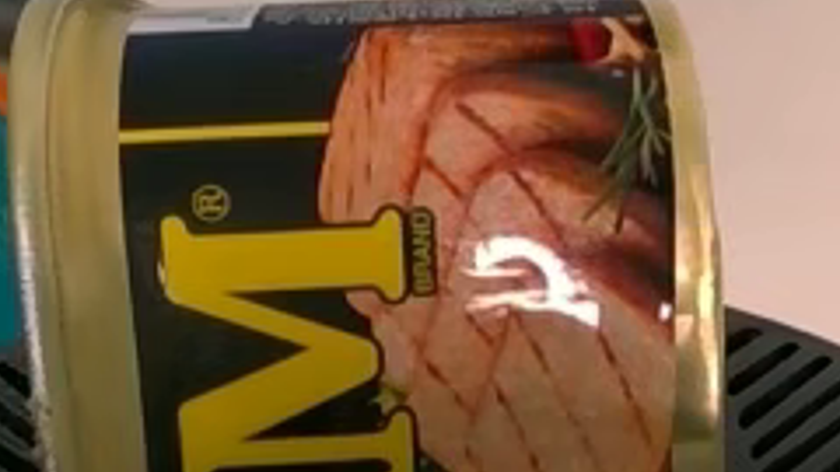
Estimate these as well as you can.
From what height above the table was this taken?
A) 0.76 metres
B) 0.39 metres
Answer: B
